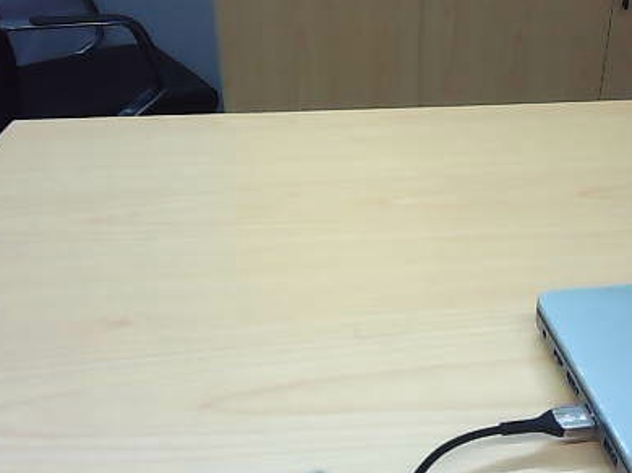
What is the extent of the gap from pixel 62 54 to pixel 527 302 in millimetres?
2092

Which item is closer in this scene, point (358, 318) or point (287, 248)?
point (358, 318)

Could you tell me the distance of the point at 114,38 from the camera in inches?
90.14

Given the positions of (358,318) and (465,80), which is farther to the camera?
(465,80)

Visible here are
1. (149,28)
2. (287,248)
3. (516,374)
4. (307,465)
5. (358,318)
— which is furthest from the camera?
(149,28)

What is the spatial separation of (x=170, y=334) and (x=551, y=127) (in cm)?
42.3

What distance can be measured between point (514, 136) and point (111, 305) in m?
0.385

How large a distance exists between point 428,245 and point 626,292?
0.454 feet

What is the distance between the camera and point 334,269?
1.502 ft

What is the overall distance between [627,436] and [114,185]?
1.393 ft

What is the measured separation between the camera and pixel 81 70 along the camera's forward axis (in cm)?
208.1

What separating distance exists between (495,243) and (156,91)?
1533 millimetres

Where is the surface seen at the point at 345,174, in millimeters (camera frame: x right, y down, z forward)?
(24, -50, 587)

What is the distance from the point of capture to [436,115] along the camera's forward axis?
27.76 inches

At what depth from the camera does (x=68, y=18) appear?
171.1cm

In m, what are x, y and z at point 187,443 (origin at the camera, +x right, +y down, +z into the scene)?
(-0.055, 0.090, 0.334)

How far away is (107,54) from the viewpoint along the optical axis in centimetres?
221.0

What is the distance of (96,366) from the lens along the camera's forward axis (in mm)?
388

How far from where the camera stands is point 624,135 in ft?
2.111

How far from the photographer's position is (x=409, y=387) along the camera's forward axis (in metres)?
0.355

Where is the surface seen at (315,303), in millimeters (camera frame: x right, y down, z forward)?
(0, 39, 426)

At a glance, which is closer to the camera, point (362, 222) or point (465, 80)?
point (362, 222)

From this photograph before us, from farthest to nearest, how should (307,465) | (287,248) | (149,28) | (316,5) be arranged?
1. (149,28)
2. (316,5)
3. (287,248)
4. (307,465)
